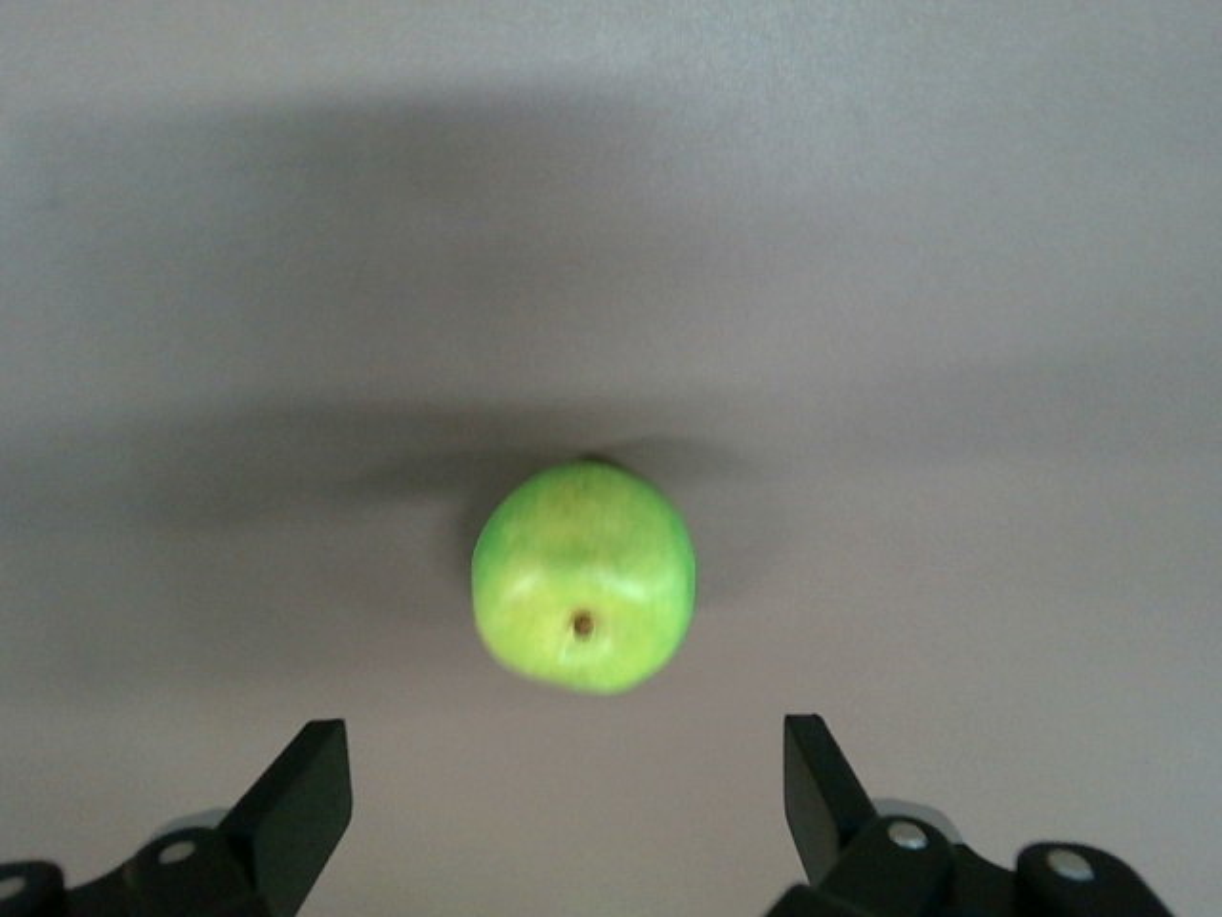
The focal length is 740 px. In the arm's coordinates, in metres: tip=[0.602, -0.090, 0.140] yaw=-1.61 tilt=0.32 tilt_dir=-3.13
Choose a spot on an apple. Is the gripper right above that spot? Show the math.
Apple: pixel (583, 562)
Spot straight below the gripper: (574, 538)
Error right in the image ≈ 0.002 m
Error up in the image ≈ -0.006 m
Image right, in the arm's axes = (cos(yaw), sin(yaw)) = (cos(-1.61), sin(-1.61)) = (-0.039, -0.999)
Image up, in the arm's axes = (-sin(yaw), cos(yaw)) = (0.999, -0.039)
Move = error right · image right + error up · image up = 0.002 · (-0.039, -0.999) + (-0.006) · (0.999, -0.039) = (-0.006, -0.002) m
Target = tip + move = (0.602, -0.090) + (-0.006, -0.002) = (0.596, -0.092) m
Length of the move = √((-0.006)² + (-0.002)²) = 0.006 m
Lined up (within 0.02 m)? 0.006 < 0.02, so yes
